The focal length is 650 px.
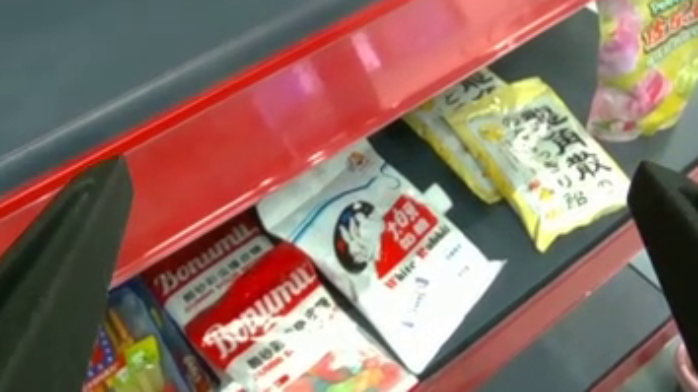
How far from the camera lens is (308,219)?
24.03 inches

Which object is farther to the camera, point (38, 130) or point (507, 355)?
point (507, 355)

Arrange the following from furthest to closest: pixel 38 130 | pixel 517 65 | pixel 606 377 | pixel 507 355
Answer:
pixel 606 377 → pixel 517 65 → pixel 507 355 → pixel 38 130

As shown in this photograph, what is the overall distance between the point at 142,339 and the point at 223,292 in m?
0.08

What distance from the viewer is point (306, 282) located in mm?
572

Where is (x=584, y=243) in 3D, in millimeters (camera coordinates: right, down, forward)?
(234, 48, 639)

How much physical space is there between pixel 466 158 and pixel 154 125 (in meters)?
0.54

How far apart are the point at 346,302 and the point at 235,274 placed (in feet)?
0.35

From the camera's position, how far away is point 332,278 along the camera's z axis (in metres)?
0.60

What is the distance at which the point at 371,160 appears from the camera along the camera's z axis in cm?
65.0

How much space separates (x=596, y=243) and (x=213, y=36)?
53.1 centimetres

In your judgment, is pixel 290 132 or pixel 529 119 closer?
pixel 290 132

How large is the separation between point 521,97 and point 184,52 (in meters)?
0.59

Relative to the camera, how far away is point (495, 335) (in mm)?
596

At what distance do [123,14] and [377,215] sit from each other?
1.368 feet

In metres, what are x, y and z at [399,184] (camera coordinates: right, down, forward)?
(0.050, -0.011, 0.635)

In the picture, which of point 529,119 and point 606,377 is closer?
point 529,119

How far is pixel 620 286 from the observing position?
1047 millimetres

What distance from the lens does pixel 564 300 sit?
2.100 feet

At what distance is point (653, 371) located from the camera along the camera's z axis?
105.8cm

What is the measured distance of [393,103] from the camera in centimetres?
23.0

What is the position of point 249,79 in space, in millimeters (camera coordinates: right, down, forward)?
(-30, -36, 199)

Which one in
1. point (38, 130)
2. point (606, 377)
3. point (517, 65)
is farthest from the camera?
point (606, 377)
